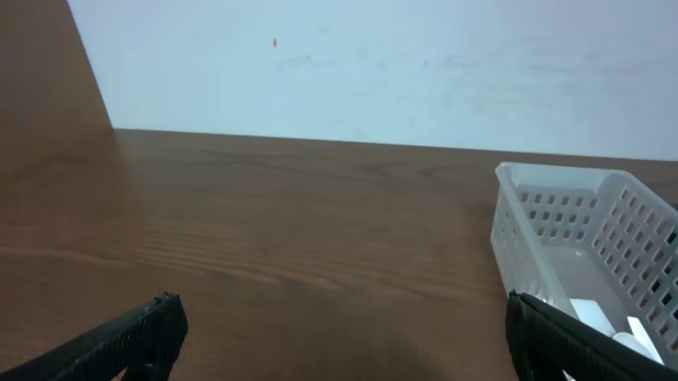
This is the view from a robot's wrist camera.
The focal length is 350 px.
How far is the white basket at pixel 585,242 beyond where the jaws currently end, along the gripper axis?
9.3 inches.
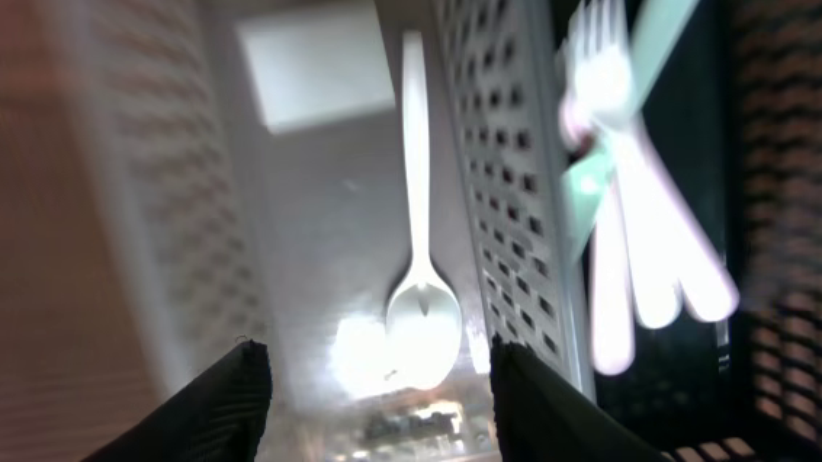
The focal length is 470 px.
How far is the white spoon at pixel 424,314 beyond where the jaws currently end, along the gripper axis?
4.5 inches.
